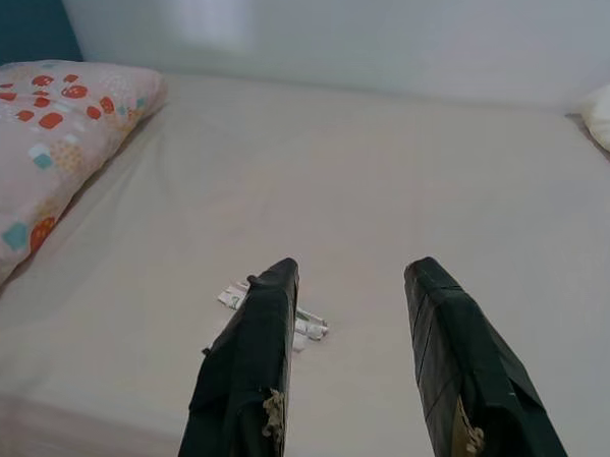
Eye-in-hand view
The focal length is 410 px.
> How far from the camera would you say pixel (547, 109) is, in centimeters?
Approx. 94.0cm.
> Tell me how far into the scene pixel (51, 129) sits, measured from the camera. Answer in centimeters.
Approx. 66.4cm.
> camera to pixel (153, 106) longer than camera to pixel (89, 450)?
Yes.
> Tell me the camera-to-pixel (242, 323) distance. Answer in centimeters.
Approx. 7.4cm.
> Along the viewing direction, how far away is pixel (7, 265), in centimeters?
Approx. 55.8cm.
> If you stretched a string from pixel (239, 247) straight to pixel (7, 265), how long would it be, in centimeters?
Approx. 30.8cm.
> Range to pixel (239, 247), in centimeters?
Approx. 61.8cm.
